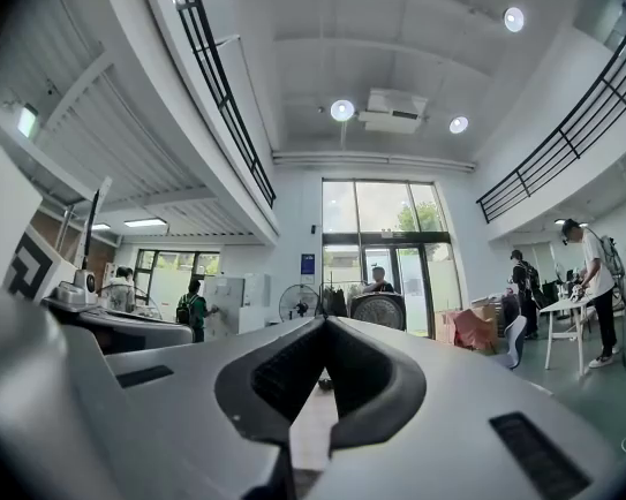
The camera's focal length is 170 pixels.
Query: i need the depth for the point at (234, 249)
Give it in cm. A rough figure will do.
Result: 390cm.
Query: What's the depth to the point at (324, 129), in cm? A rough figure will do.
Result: Approximately 414cm.
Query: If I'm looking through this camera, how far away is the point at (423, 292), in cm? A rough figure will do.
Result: The camera is 362cm from the point at (423, 292).
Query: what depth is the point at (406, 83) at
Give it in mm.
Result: Depth: 2666mm.
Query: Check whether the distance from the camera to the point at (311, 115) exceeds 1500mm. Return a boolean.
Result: true
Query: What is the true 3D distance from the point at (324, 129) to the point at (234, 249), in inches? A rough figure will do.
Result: Roughly 155in in a straight line.
